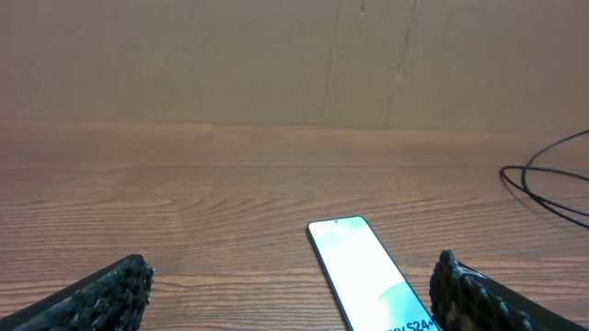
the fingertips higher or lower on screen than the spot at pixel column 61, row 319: higher
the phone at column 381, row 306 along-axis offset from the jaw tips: 11.3 cm
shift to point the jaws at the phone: right 7.7 cm; down 15.8 cm
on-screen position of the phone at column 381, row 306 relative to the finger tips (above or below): below
